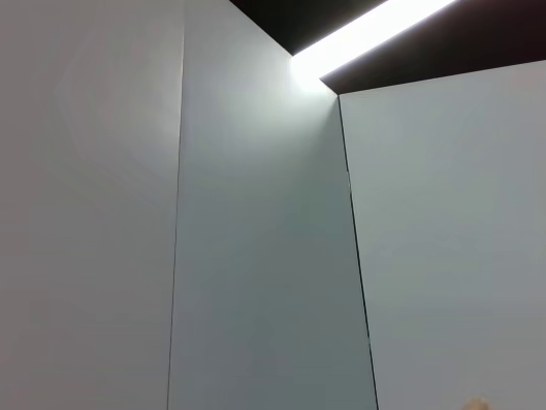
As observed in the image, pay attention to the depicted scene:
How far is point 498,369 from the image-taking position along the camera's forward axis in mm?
936

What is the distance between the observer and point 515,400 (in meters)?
0.909

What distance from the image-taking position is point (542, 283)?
0.968 meters

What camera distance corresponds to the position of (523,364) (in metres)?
0.927

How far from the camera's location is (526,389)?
35.84 inches

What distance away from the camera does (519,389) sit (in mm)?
913

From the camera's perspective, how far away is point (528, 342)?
3.076 feet

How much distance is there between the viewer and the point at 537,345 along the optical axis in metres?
0.933
